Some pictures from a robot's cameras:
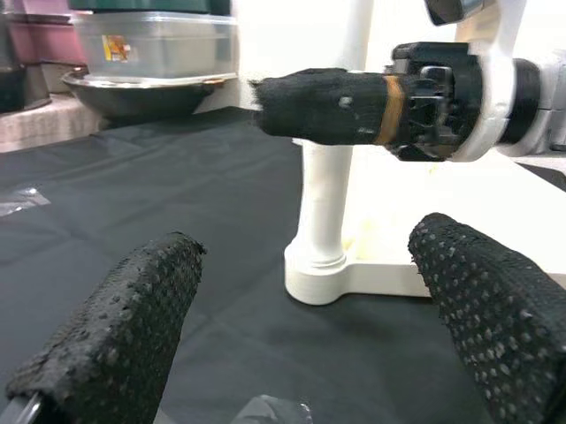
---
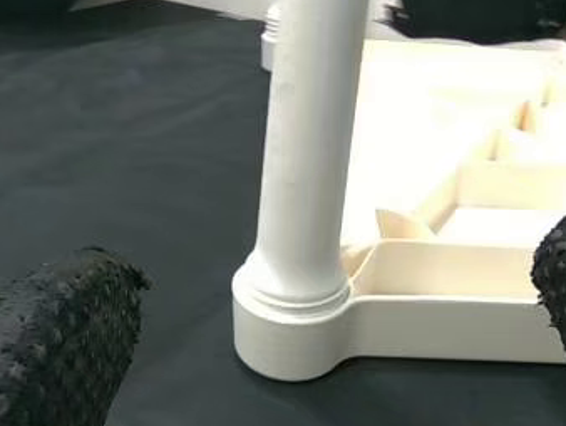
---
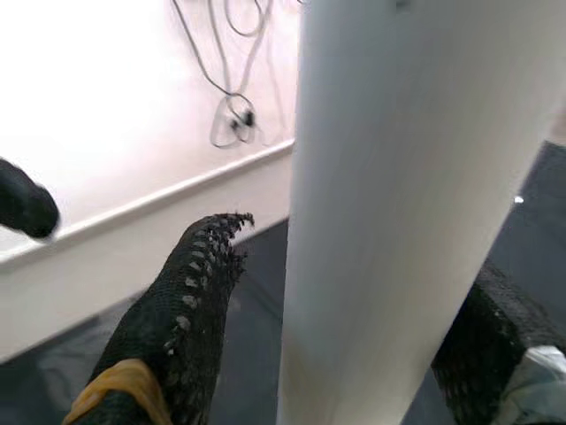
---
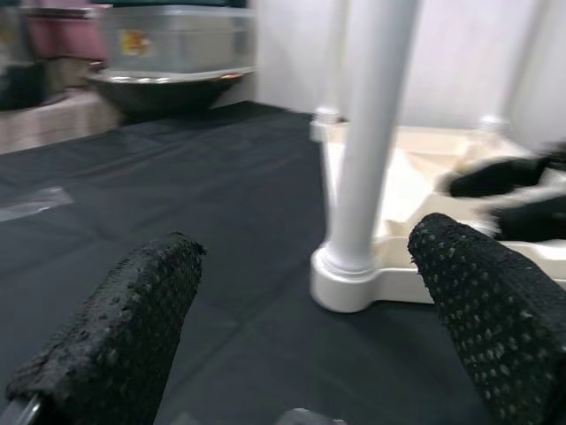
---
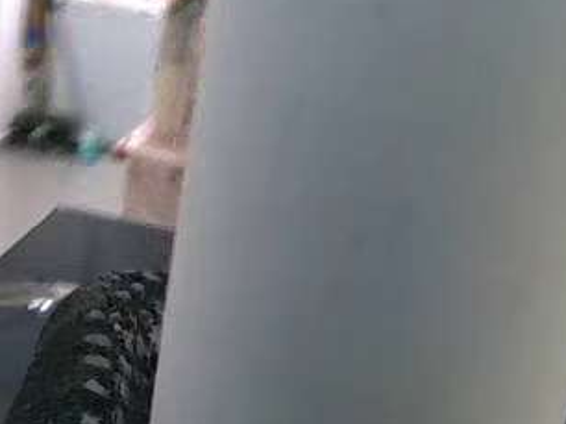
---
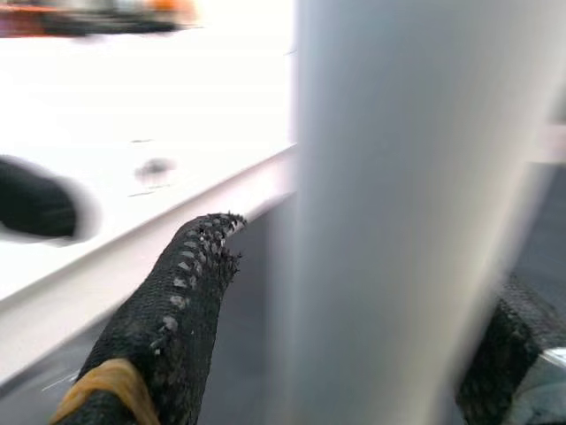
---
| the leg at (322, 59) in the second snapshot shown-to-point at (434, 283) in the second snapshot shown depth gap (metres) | 0.08 |
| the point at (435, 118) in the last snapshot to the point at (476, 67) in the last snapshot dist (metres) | 0.01 |
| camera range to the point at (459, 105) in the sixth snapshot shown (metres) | 0.06 |
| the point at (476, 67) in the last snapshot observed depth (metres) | 0.06 |
